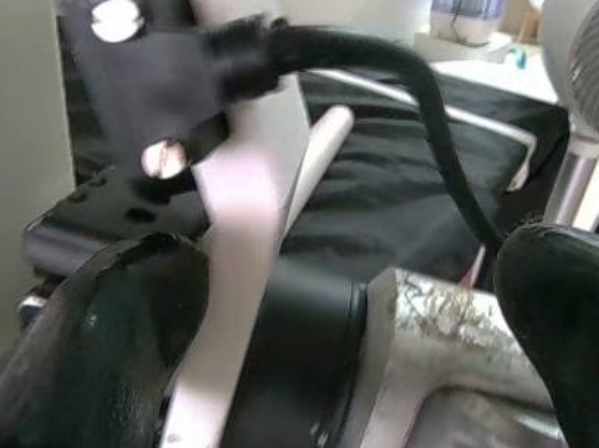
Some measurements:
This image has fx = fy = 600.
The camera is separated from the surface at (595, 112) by 23 inches.
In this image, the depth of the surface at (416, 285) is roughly 5 inches.
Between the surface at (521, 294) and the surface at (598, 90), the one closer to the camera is the surface at (521, 294).
